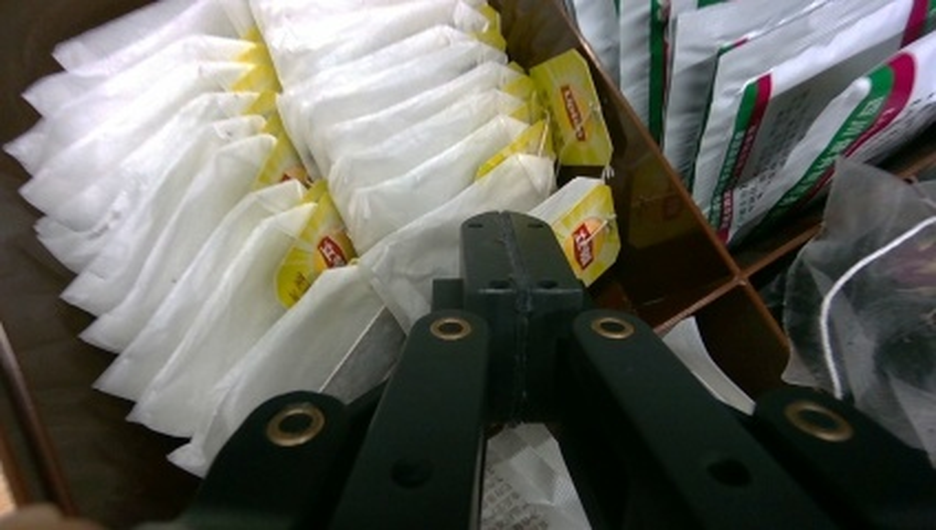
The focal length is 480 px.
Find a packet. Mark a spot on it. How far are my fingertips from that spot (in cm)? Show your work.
Where the fingertips would meet: at (489, 244), depth ≈ 10.8 cm
Packet: at (153, 327), depth ≈ 9.8 cm
Ahead = object depth - fingertip depth = 9.8 - 10.8 = -1.0 cm
Right of the fingertips ≈ -6.9 cm
Down from the fingertips ≈ 1.7 cm
Total distance = √(ahead² + right² + down²) = √((-1.0)² + (-6.9)² + 1.7²) = 7.2 cm
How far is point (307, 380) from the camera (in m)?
0.108
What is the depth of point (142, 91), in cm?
10.9
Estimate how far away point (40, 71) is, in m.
0.105
